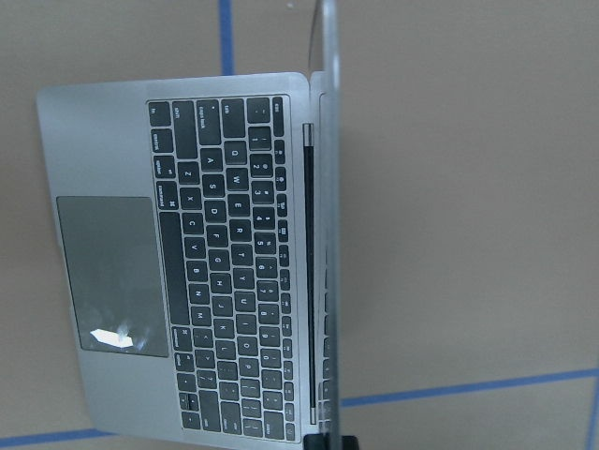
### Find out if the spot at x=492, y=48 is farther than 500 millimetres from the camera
No

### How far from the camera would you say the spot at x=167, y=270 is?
35.8 centimetres

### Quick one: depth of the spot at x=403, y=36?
36.6 centimetres

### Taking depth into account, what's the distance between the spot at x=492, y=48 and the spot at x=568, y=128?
10.7 centimetres

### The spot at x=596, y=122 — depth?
40.3 centimetres

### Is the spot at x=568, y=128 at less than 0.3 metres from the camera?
No

